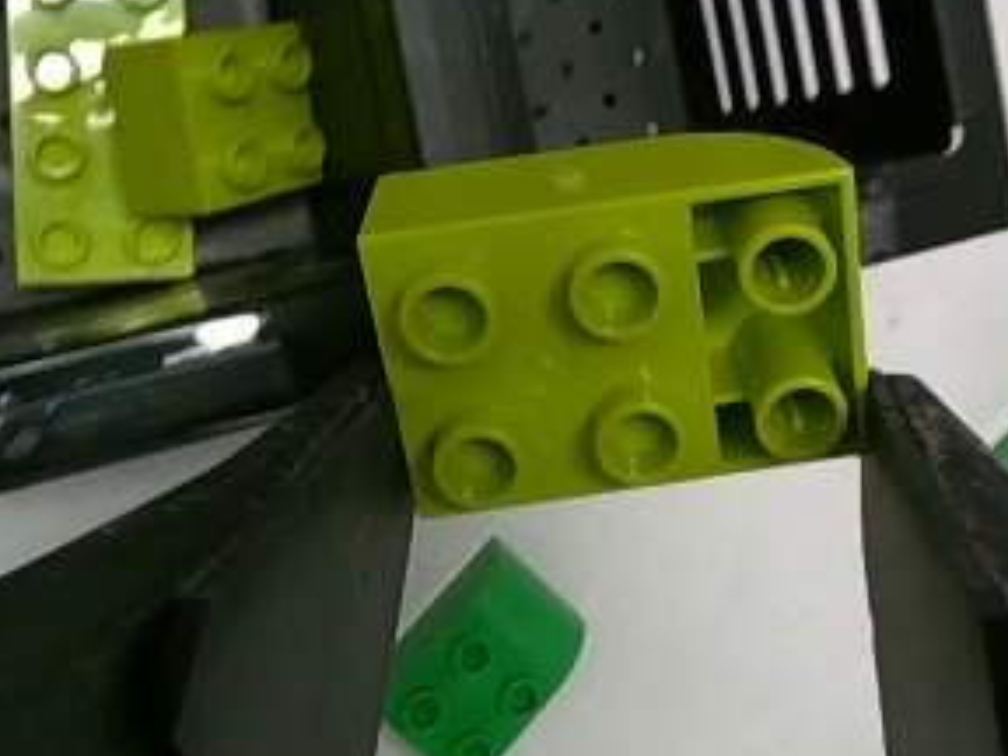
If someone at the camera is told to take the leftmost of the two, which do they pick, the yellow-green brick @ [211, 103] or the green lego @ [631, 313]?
the yellow-green brick

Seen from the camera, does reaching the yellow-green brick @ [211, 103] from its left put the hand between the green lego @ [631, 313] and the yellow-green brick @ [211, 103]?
no

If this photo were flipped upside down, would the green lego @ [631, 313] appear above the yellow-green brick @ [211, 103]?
yes

